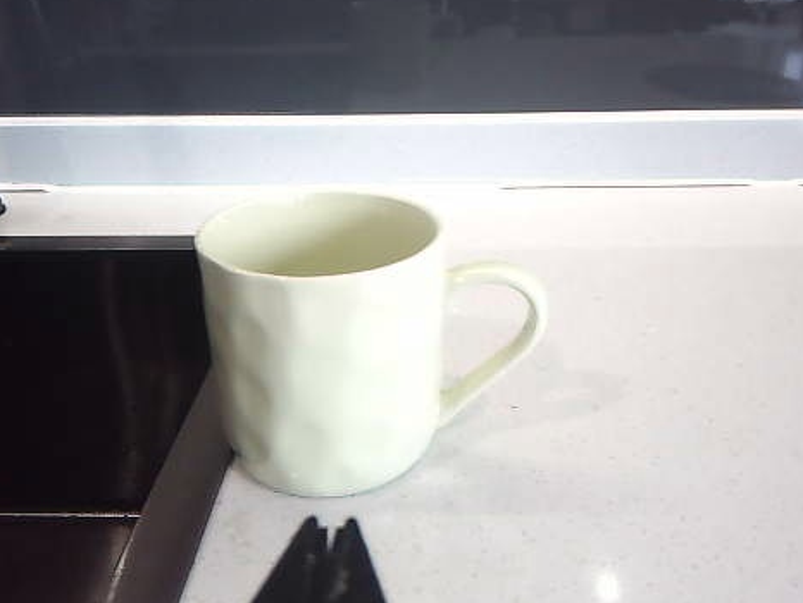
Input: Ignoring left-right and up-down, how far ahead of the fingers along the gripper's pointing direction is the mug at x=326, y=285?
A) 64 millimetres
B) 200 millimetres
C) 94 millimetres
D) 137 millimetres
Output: D)
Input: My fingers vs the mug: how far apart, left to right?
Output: 19 millimetres to the left
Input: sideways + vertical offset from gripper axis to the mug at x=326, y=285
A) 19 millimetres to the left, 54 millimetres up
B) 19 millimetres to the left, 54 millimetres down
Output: B)
